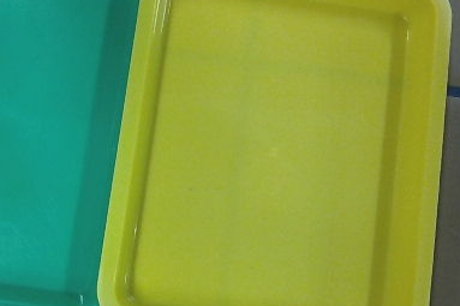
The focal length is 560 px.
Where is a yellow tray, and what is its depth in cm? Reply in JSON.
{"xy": [272, 215], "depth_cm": 47.1}
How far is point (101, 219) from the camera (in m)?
0.464
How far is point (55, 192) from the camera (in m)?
0.465
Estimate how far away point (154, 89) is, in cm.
47.1
